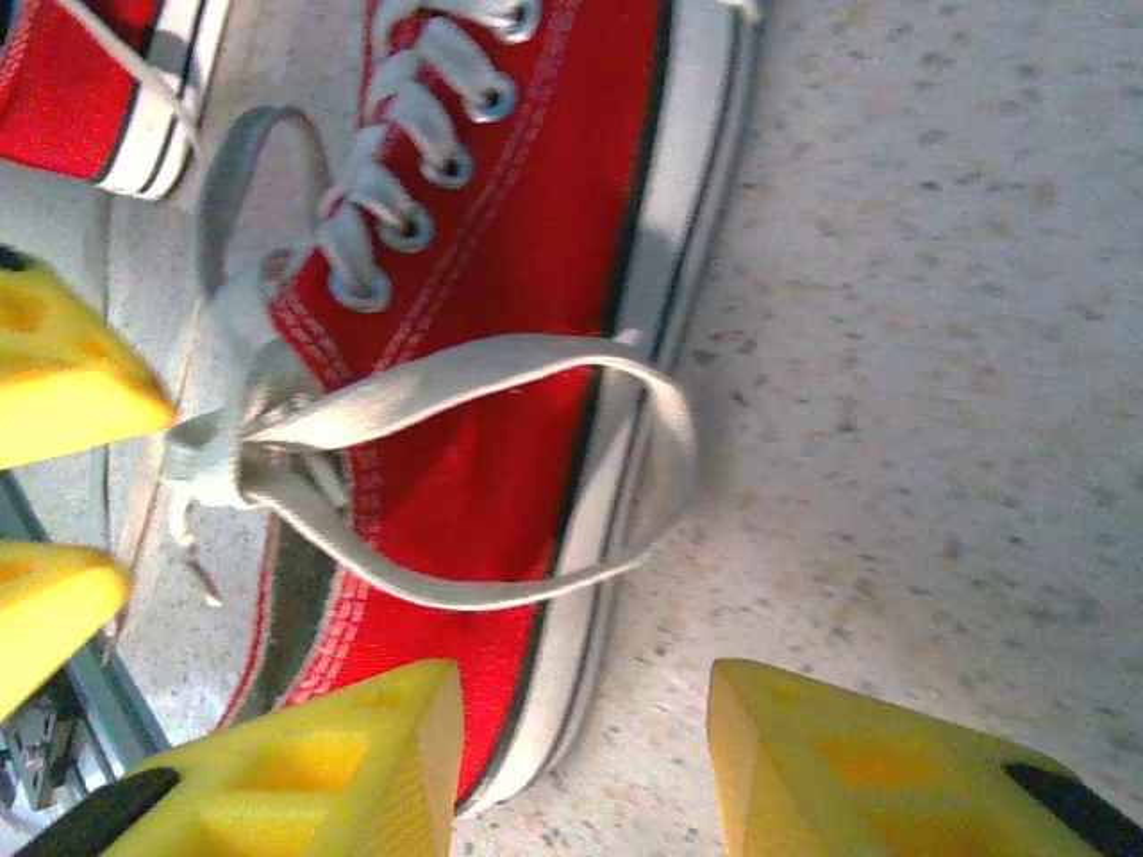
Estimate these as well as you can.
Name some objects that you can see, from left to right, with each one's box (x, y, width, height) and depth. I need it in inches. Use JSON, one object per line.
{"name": "red canvas sneaker", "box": [0, 0, 229, 198], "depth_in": 10.6}
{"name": "red canvas sneaker", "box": [166, 0, 591, 811], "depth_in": 5.0}

